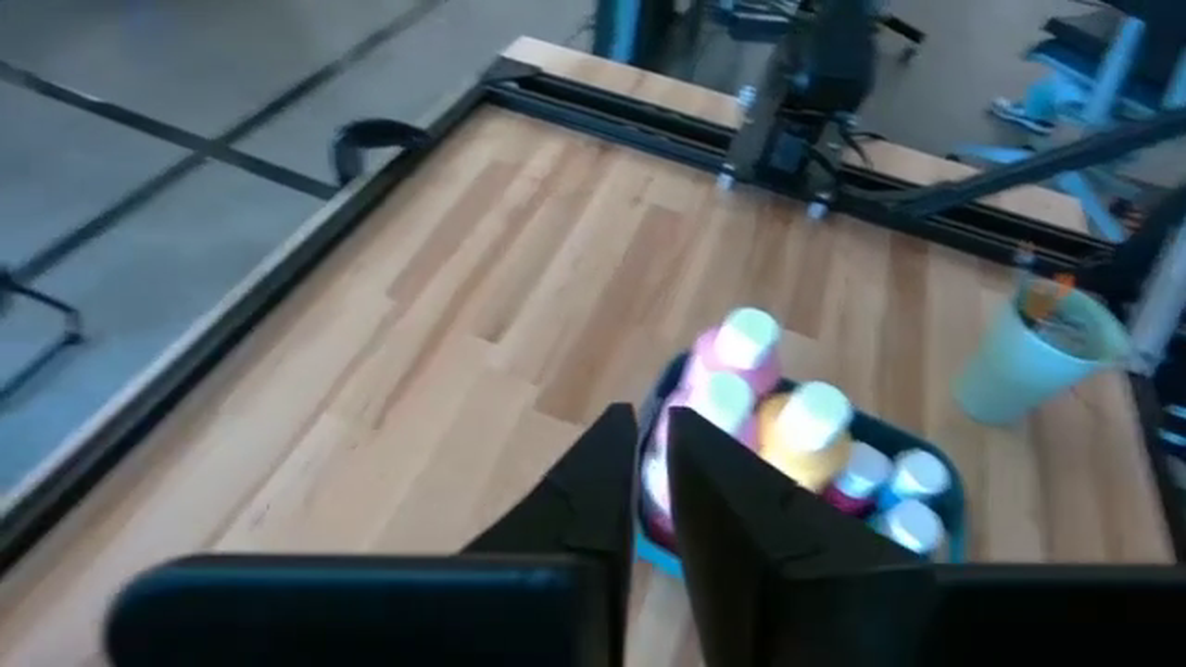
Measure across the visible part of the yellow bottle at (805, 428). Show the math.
Actual span ≈ 4.9 cm
Edges: (771, 397), (844, 463)
Span in the image = √((844 − 771)² + (463 − 397)²) = 98 px
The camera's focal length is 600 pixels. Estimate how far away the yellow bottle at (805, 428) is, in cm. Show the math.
Distance from the camera = focal length × actual span ÷ span in the image = 600 × 4.9 ÷ 98 = 30.0 cm
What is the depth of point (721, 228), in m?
0.63
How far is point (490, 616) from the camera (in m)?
0.04
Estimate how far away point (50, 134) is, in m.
1.91
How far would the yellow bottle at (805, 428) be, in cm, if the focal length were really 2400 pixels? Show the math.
Distance from the camera = focal length × actual span ÷ span in the image = 2400 × 4.9 ÷ 98 = 120.0 cm
